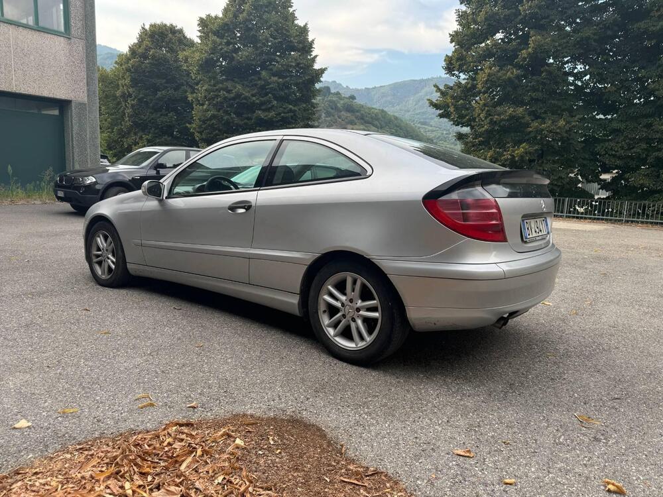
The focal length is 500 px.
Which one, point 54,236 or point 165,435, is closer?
point 165,435

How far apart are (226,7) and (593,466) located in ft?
110

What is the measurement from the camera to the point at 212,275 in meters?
4.22

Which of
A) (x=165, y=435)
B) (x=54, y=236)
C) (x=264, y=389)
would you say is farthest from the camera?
(x=54, y=236)

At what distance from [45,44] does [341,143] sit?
15.8m

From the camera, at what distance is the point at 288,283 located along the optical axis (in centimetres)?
365

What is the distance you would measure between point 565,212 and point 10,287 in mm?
17381

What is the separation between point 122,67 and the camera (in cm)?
4247

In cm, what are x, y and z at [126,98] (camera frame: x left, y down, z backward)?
(1619, -1188, -3991)

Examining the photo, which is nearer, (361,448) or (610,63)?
(361,448)

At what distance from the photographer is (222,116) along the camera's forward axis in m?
29.3

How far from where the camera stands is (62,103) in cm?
1670

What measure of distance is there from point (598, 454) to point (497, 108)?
1945cm

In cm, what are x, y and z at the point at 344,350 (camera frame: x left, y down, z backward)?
(-9, 68, -335)

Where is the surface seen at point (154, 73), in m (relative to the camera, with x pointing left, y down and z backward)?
(12.82, -12.68, -36.59)

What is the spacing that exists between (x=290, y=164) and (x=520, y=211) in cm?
168

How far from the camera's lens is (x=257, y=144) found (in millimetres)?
4137

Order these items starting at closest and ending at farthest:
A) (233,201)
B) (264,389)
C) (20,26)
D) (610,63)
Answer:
(264,389)
(233,201)
(20,26)
(610,63)

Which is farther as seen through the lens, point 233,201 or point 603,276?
point 603,276

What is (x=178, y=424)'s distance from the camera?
2.48m

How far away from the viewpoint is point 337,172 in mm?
3520

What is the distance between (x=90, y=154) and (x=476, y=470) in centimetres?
1813

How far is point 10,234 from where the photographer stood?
28.3ft
